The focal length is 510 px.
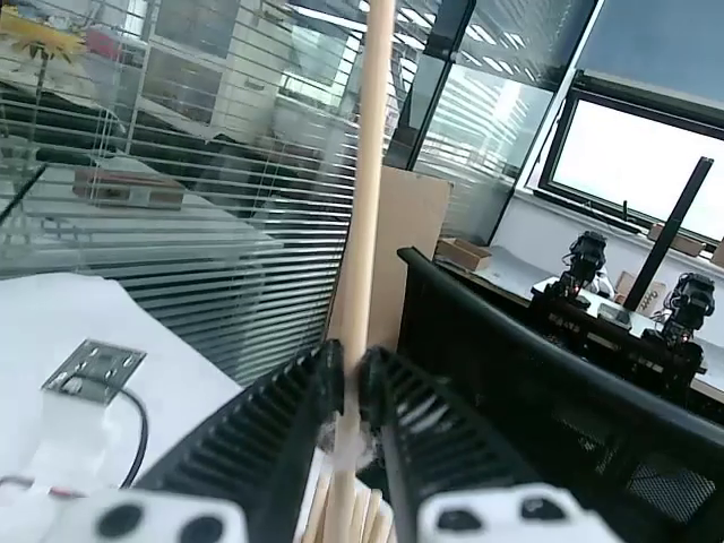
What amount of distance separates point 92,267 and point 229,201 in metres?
0.255

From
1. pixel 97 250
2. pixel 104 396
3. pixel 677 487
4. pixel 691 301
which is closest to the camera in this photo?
pixel 104 396

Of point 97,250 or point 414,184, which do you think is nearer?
point 97,250

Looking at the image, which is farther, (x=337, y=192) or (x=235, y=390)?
(x=337, y=192)

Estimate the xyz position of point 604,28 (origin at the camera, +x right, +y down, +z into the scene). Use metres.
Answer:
(0.890, -0.936, 1.969)

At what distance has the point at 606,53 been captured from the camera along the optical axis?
1977 mm

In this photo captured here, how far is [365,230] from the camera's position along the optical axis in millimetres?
127

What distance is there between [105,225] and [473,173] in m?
1.249

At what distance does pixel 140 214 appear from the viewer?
0.795 meters

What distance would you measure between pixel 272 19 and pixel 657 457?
2.715ft

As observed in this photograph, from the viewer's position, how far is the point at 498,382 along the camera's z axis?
0.603 metres

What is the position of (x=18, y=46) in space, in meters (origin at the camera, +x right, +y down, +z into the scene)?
(-0.414, -0.263, 0.591)

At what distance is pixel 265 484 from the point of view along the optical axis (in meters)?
0.084

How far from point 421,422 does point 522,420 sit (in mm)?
541

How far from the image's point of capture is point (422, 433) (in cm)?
9.6

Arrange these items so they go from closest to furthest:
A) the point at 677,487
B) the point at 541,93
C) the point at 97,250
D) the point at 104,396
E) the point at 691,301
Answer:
the point at 104,396, the point at 677,487, the point at 97,250, the point at 691,301, the point at 541,93

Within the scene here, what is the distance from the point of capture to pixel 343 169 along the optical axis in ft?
3.736

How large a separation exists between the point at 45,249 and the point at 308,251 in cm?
54.1

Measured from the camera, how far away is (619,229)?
190.2 cm

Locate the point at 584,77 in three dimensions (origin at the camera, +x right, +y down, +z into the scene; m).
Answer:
(0.838, -0.772, 2.034)

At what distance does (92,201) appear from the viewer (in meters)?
0.727

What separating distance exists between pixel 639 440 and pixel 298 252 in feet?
2.562
